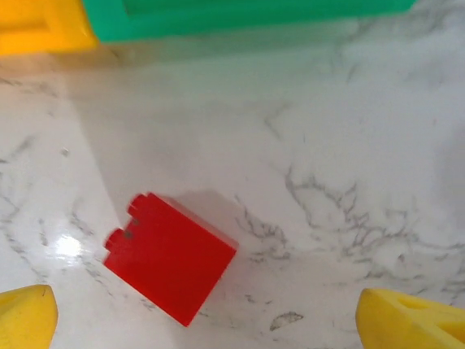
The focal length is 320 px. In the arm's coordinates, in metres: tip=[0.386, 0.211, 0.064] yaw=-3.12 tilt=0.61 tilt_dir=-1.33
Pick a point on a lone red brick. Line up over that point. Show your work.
Lone red brick: at (168, 257)
Spot straight below the gripper: (214, 294)
Offset right in the image ≈ -0.016 m
Offset up in the image ≈ 0.012 m
Image right, in the arm's axes = (cos(yaw), sin(yaw)) = (cos(-3.12), sin(-3.12)) = (-1.000, -0.022)
Image up, in the arm's axes = (-sin(yaw), cos(yaw)) = (0.022, -1.000)
Move = offset right × image right + offset up × image up = -0.016 × (-1.000, -0.022) + 0.012 × (0.022, -1.000) = (0.016, -0.012) m
New position = tip + move = (0.386, 0.211) + (0.016, -0.012) = (0.402, 0.199) m
Distance to move = √(0.016² + (-0.012)²) = 0.02000 m
Lined up already (within 0.02 m)? 0.02000 ≥ 0.02, so no
